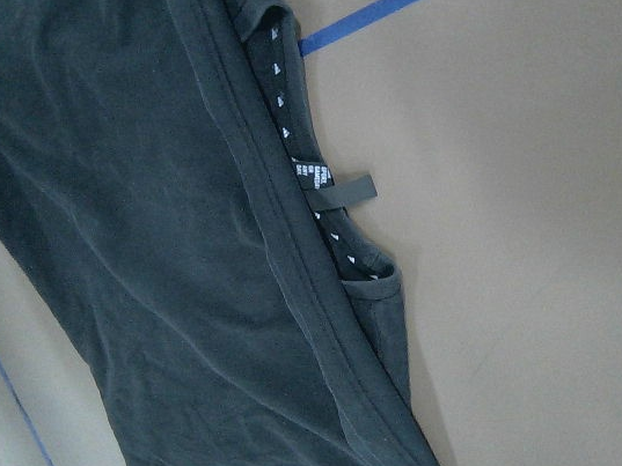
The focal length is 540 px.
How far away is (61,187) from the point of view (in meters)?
0.47

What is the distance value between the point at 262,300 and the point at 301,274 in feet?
0.18

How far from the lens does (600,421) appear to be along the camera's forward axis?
12.71 inches

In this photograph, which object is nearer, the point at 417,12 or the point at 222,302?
the point at 417,12

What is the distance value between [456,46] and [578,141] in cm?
8.3

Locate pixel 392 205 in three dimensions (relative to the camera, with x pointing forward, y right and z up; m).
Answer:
(0.340, 0.052, 0.018)

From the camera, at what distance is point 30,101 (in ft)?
1.50

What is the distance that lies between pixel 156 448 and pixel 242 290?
0.22 m

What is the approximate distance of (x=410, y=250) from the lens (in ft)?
1.13

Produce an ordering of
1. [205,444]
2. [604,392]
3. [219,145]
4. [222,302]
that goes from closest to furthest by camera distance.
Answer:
[604,392], [219,145], [222,302], [205,444]

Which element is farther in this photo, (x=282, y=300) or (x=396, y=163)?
(x=282, y=300)

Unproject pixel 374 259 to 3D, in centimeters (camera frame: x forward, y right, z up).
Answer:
(35.0, 4.2, -1.7)

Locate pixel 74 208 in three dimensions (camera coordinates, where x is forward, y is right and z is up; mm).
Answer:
(467, -204, 21)

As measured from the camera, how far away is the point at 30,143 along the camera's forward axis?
0.47 metres

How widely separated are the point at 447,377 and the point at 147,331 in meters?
0.26

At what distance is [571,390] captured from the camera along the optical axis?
12.79 inches

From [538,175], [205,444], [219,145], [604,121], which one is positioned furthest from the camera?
[205,444]

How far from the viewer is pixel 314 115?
1.133ft

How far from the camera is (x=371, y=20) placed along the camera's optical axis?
0.31 m

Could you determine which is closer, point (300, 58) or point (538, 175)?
point (538, 175)

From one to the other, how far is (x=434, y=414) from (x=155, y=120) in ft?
0.96

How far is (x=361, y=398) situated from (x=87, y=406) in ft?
1.12

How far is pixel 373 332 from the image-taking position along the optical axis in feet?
1.18
